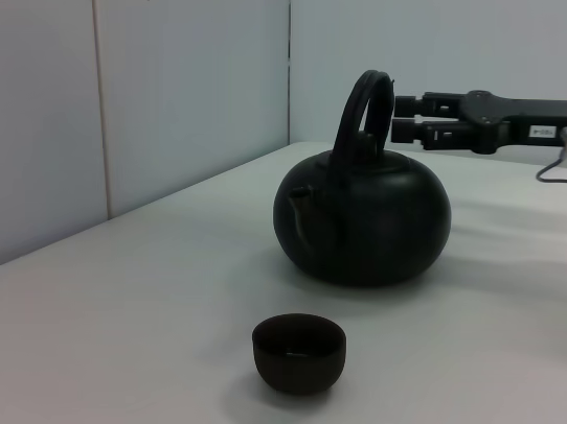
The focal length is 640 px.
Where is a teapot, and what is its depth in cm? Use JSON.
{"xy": [362, 210], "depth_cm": 43.5}
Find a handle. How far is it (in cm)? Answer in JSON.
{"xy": [375, 89], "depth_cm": 46.5}
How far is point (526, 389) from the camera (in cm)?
34.6
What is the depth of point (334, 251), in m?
0.436
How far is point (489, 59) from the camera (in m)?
0.817
